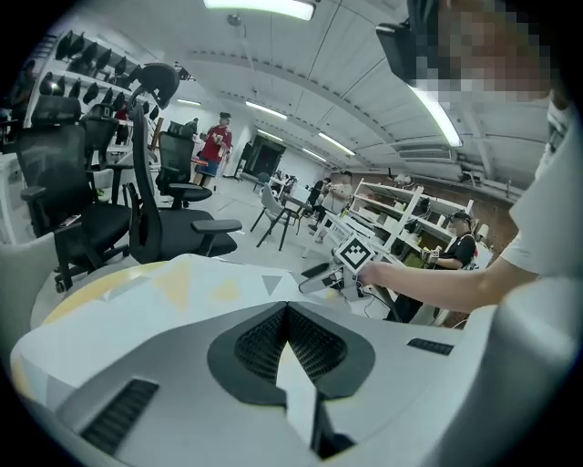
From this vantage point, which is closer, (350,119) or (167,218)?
(167,218)

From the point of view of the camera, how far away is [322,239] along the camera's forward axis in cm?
315.0

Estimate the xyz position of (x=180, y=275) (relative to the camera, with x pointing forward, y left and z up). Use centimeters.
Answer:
(21.7, 20.7, -8.4)

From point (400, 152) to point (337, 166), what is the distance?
3.030 metres

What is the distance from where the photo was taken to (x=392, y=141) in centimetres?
220.1

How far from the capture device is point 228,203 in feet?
8.637

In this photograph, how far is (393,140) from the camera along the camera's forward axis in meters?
2.192

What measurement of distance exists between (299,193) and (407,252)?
7.486 feet

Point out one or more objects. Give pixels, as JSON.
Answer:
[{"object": "white shelving rack", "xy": [401, 214]}]

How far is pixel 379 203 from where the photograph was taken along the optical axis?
262.3 centimetres

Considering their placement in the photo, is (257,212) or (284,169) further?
(284,169)

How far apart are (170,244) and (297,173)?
17.013 ft

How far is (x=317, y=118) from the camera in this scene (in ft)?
9.818

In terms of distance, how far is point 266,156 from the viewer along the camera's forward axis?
195.27 inches

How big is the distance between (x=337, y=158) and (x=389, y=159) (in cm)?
223.2

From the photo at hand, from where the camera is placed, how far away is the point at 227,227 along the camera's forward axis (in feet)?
1.925

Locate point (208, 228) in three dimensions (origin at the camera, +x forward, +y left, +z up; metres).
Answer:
(0.524, 0.337, 0.016)

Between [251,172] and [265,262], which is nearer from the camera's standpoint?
[265,262]
